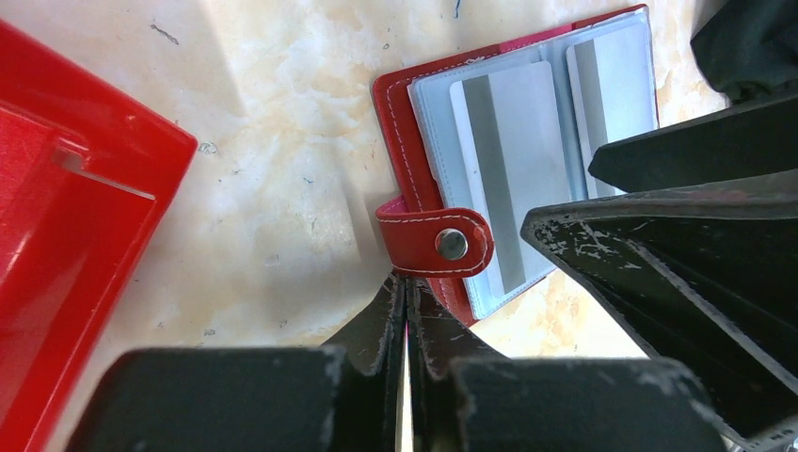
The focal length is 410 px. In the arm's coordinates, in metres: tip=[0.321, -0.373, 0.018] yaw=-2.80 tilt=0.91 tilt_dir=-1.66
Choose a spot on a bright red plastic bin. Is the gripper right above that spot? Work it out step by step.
Bright red plastic bin: pixel (95, 155)
Spot straight below the gripper: (398, 275)
Offset right in the picture ≈ -0.083 m
Offset up in the picture ≈ 0.037 m
Picture right, in the arm's axes = (cos(yaw), sin(yaw)) = (cos(-2.80), sin(-2.80)) = (-0.942, -0.335)
Picture up, in the arm's axes = (-sin(yaw), cos(yaw)) = (0.335, -0.942)
Move = offset right × picture right + offset up × picture up = -0.083 × (-0.942, -0.335) + 0.037 × (0.335, -0.942) = (0.091, -0.007) m
Target = tip + move = (0.321, -0.373) + (0.091, -0.007) = (0.412, -0.380) m
Distance to move = √(0.091² + (-0.007)²) = 0.091 m
Lined up (within 0.02 m)? 0.091 ≥ 0.02, so no
